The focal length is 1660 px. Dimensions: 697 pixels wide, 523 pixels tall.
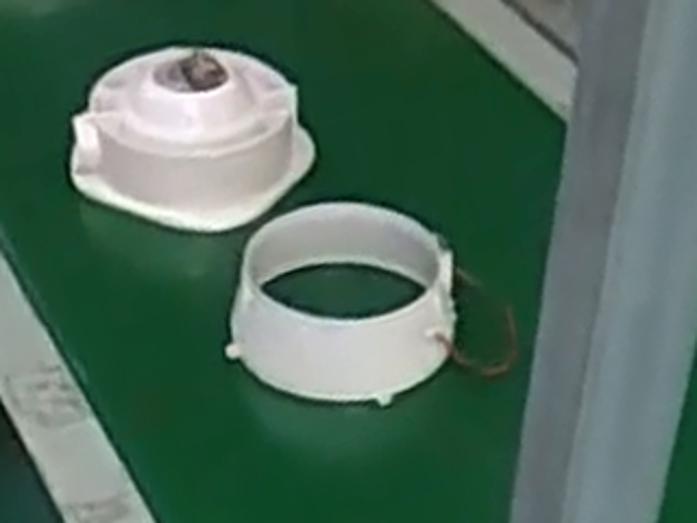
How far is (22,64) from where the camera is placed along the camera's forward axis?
4.419ft

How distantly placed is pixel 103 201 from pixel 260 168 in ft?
0.347

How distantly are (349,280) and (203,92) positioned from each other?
168 millimetres

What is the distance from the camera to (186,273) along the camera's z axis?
103.3cm

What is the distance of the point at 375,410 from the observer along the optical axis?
92.1cm

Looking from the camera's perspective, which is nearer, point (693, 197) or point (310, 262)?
point (693, 197)

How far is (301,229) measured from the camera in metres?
0.976

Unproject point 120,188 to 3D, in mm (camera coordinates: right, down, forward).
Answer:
(-143, -46, 1058)

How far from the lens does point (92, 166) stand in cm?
105.9

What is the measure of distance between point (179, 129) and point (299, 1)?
0.884 ft

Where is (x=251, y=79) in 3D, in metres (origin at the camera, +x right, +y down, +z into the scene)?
(-0.063, -0.118, 1.081)

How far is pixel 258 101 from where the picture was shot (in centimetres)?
103.9

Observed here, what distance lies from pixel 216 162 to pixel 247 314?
136 mm

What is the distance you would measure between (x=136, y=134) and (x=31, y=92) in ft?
1.101

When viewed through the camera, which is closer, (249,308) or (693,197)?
(693,197)

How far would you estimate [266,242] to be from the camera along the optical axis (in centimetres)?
97.3

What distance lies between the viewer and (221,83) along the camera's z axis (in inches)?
41.64

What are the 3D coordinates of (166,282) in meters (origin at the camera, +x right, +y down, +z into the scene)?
(-0.113, 0.013, 1.042)

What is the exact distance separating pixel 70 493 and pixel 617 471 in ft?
1.712

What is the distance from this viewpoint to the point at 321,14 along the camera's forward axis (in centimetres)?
126.0
